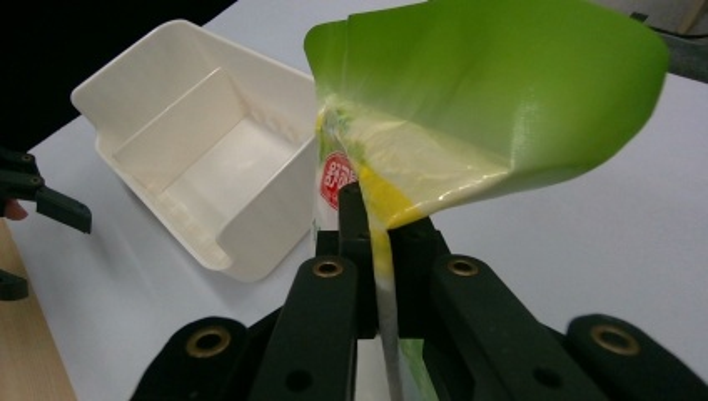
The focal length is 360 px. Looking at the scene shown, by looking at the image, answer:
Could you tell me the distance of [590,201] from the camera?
0.260 metres

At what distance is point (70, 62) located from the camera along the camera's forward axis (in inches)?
34.40

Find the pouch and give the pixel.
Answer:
(493, 107)

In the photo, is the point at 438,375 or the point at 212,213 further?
the point at 212,213

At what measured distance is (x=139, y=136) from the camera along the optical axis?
0.319 meters

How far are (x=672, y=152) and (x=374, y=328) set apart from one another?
11.82 inches

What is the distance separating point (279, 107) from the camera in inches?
12.95

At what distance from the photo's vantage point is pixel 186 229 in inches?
12.40

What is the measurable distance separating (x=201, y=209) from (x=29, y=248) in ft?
0.632

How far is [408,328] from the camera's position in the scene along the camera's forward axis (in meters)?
0.081

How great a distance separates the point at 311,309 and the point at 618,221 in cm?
26.7

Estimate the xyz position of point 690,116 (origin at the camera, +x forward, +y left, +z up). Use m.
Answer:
(0.276, -0.258, 0.064)

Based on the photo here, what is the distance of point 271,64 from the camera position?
0.281 meters

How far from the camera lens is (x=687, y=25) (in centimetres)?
111.6

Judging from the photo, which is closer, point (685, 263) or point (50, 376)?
point (685, 263)

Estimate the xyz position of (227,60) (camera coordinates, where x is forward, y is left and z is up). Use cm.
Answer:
(33.5, 11.6, 12.9)

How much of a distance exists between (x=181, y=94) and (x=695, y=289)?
452 mm

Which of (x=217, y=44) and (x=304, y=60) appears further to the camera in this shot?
(x=304, y=60)
